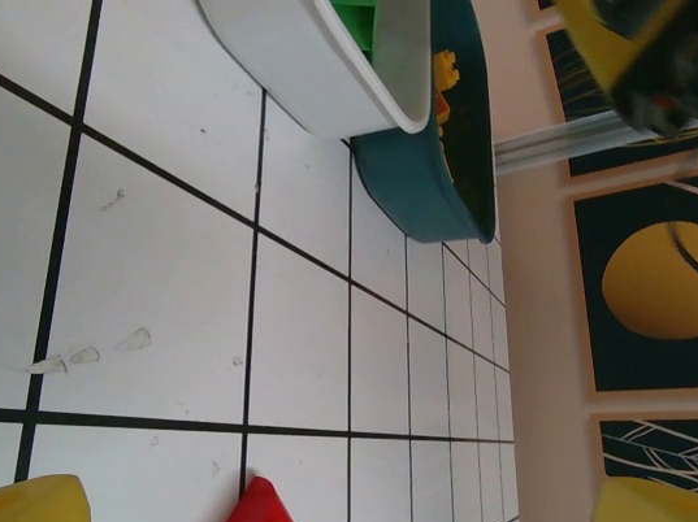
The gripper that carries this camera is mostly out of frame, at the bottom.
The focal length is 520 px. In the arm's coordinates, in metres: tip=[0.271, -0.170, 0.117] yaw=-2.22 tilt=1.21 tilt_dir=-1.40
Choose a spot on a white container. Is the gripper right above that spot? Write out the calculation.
White container: pixel (293, 46)
Going straight down, the gripper lands at: (5, 487)
Error right in the picture ≈ 0.069 m
Error up in the picture ≈ 0.193 m
Picture right, in the arm's axes = (cos(yaw), sin(yaw)) = (cos(-2.22), sin(-2.22)) = (-0.605, -0.797)
Picture up, in the arm's axes = (-sin(yaw), cos(yaw)) = (0.797, -0.605)
Move = error right * picture right + error up * picture up = 0.069 * (-0.605, -0.797) + 0.193 * (0.797, -0.605) = (0.112, -0.172) m
Goal = tip + move = (0.271, -0.170) + (0.112, -0.172) = (0.383, -0.342) m
Length of the move = sqrt(0.112^2 + (-0.172)^2) = 0.205 m
Lined up (within 0.02 m)? 0.205 >= 0.02, so no
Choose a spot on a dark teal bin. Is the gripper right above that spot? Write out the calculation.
Dark teal bin: pixel (403, 172)
Going straight down, the gripper lands at: (5, 487)
Error right in the picture ≈ 0.205 m
Error up in the picture ≈ 0.201 m
Picture right, in the arm's axes = (cos(yaw), sin(yaw)) = (cos(-2.22), sin(-2.22)) = (-0.605, -0.797)
Picture up, in the arm's axes = (-sin(yaw), cos(yaw)) = (0.797, -0.605)
Move = error right * picture right + error up * picture up = 0.205 * (-0.605, -0.797) + 0.201 * (0.797, -0.605) = (0.036, -0.285) m
Goal = tip + move = (0.271, -0.170) + (0.036, -0.285) = (0.307, -0.455) m
Length of the move = sqrt(0.036^2 + (-0.285)^2) = 0.287 m
Lined up (within 0.02 m)? 0.287 >= 0.02, so no
